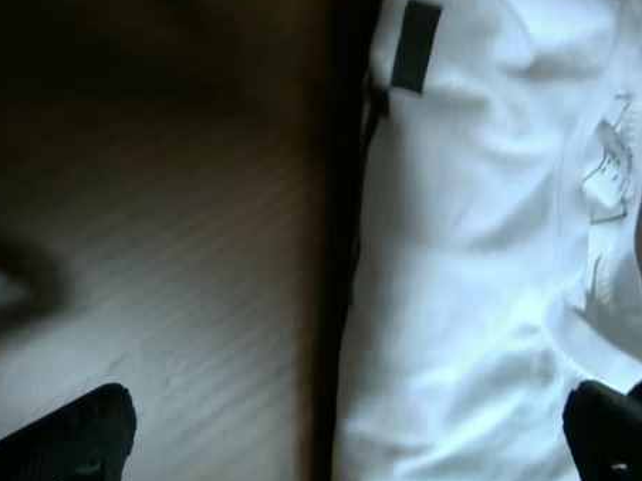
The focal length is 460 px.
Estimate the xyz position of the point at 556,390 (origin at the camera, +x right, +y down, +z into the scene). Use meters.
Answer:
(0.097, 0.062, 0.184)

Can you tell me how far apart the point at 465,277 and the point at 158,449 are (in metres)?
0.108

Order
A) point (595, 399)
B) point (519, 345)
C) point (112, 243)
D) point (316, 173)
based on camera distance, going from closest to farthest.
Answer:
point (595, 399), point (112, 243), point (316, 173), point (519, 345)

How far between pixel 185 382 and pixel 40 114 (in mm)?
82

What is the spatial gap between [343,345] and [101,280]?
0.260 feet

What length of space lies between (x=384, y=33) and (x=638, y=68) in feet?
0.406

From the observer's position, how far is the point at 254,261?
0.147 meters

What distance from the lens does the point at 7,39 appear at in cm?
10.0

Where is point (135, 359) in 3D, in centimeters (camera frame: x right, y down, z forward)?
(-5.1, 3.3, 13.2)

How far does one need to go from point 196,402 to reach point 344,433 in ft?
0.168

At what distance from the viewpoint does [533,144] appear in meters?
0.148

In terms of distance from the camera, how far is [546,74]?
0.144m

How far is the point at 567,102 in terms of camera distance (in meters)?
0.153

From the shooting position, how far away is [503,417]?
170 millimetres

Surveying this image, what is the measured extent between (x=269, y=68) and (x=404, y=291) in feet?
0.252

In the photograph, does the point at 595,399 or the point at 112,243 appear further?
the point at 112,243

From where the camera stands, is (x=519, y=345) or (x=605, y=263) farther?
(x=605, y=263)

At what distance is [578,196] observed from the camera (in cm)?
17.6

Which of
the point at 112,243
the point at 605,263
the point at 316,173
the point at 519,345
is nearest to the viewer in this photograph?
the point at 112,243

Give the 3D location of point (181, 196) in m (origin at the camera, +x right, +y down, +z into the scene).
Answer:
(-0.038, -0.012, 0.129)

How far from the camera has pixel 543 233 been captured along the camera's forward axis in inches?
6.40

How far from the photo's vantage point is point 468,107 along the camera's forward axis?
0.132m

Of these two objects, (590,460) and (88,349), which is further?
(88,349)
